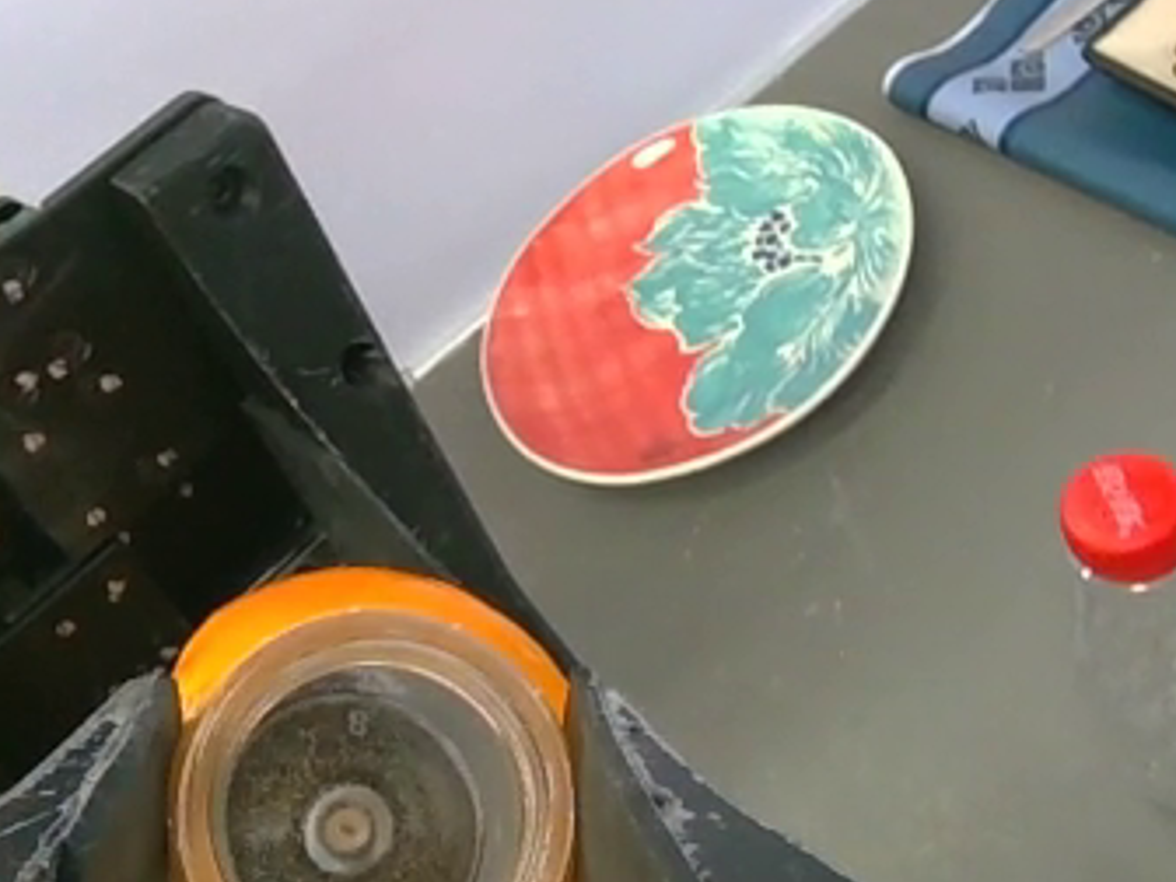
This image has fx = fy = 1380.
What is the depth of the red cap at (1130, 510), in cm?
34.0
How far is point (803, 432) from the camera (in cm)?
59.4
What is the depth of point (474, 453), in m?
0.707
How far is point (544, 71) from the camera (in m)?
0.750
